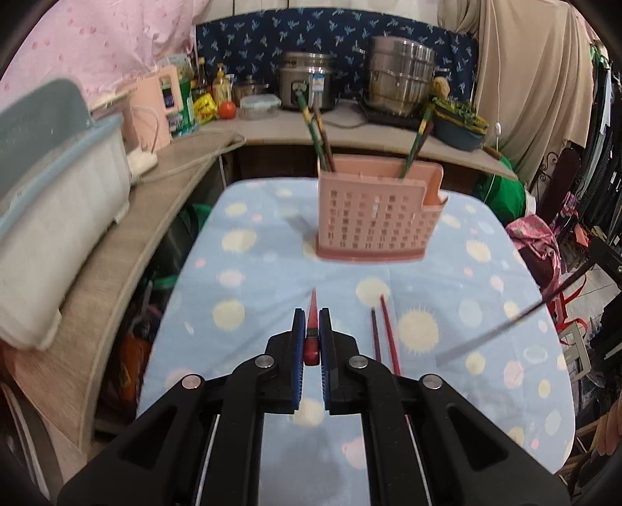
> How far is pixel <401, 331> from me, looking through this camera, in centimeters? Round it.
29 centimeters from the camera.
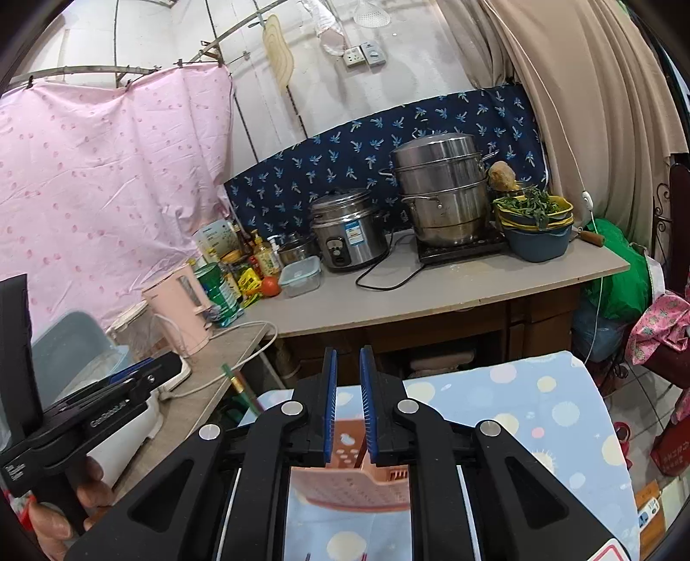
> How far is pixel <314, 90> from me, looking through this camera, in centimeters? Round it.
98 centimeters from the camera.
